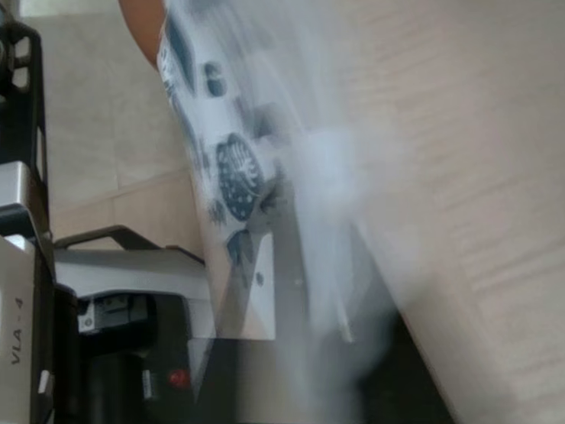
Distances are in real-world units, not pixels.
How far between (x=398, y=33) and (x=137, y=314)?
2.243 ft

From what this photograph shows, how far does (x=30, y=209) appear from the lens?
19.57 inches

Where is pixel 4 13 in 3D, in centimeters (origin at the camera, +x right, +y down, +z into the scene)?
(-91.7, -65.5, 155.0)

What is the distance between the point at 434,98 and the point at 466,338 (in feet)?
0.459

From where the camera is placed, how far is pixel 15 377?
40.9 centimetres

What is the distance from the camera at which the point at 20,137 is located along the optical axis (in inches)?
21.02

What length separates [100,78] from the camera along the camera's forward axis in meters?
1.454

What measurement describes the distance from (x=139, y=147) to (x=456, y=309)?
1.189m

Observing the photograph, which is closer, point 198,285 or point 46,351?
point 46,351

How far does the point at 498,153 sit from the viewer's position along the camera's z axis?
27.2 cm

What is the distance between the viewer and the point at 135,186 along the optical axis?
1.251 metres

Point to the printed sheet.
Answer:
(235,150)

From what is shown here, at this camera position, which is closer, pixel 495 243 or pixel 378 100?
pixel 495 243

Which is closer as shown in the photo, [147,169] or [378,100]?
[378,100]

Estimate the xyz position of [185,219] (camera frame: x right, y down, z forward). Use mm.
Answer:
(-235, 17, 1186)

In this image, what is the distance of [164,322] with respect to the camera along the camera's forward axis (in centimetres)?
81.8

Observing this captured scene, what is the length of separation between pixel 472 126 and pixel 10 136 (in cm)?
48.8

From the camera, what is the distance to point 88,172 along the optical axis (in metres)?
1.298
